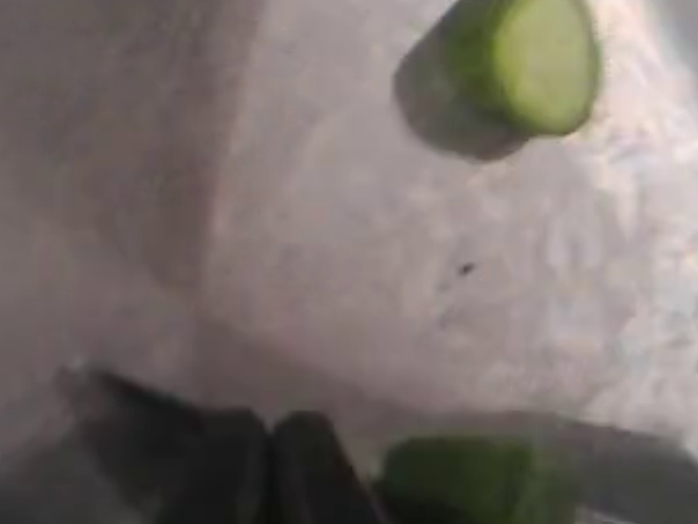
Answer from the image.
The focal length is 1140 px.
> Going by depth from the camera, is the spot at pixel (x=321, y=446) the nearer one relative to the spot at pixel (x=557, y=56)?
Yep
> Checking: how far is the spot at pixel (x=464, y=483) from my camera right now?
6.6 in
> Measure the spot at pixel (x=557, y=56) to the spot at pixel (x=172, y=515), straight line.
4.7 in
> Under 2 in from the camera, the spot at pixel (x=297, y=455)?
Nope
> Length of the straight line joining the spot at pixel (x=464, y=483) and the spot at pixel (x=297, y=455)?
2.6 in
